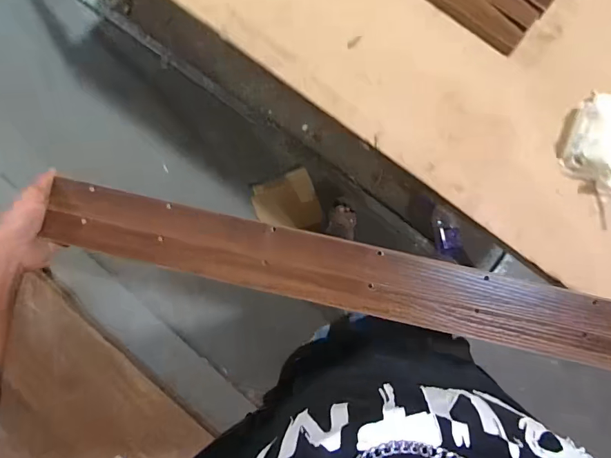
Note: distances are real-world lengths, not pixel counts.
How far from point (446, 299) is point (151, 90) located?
56.71 inches

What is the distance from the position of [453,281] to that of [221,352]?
4.030ft

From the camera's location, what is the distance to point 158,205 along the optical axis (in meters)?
0.502

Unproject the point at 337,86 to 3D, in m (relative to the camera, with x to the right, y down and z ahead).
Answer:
(0.054, -0.234, 0.672)

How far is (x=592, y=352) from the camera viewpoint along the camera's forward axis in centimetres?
46.5

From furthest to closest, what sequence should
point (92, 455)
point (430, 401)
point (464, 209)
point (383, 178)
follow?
point (383, 178) > point (92, 455) > point (464, 209) > point (430, 401)

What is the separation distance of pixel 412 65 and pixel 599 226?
395 mm

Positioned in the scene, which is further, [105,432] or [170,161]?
[170,161]

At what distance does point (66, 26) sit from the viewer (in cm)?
175.7

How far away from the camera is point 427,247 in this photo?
1471mm

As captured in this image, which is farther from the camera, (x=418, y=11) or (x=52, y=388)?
(x=52, y=388)

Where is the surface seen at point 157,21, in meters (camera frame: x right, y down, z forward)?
(-0.590, -0.836, 1.699)

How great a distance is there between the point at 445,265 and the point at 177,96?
1385mm

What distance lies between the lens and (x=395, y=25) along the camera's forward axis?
67.1 centimetres

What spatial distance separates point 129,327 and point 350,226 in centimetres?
87.5

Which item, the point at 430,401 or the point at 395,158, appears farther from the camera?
the point at 395,158

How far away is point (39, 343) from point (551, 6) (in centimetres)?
145.6

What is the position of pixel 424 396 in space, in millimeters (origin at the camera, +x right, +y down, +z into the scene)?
(96, 133, 321)

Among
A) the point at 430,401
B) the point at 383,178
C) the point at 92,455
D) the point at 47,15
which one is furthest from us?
the point at 47,15

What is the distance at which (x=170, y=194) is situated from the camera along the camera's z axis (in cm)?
163.4

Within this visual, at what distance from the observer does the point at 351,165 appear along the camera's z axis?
60.77 inches

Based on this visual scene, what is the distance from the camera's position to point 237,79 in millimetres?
1570

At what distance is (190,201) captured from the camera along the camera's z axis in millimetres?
1643
